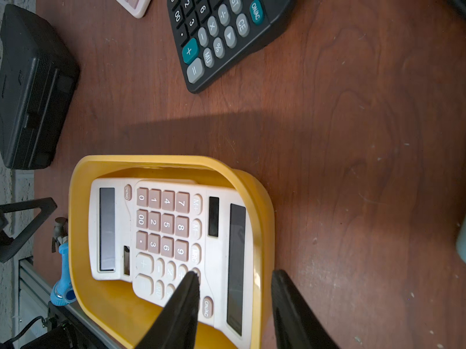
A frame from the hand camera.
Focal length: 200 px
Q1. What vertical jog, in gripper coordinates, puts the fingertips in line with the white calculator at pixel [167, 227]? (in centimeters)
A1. It's 4.3 centimetres down in the gripper's frame.

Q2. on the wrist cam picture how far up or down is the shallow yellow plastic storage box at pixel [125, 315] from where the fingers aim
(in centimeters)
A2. Target offset 12.7 centimetres down.

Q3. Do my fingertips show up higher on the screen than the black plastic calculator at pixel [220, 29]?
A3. No.

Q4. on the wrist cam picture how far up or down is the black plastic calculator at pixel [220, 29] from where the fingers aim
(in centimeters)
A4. Target offset 11.6 centimetres up.

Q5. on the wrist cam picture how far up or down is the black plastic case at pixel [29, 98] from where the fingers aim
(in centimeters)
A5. Target offset 4.4 centimetres up.

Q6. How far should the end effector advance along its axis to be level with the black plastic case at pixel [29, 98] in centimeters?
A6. It's 27.4 centimetres.

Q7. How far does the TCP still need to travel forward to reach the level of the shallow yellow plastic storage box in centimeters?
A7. About 5.5 centimetres along the axis.

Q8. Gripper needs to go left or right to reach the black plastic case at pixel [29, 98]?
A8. Going by the photo, left.

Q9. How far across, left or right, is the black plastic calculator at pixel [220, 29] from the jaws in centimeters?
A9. 1.7 centimetres left, approximately.

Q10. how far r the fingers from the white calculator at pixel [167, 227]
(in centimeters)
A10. I'd put it at 11.8 centimetres.

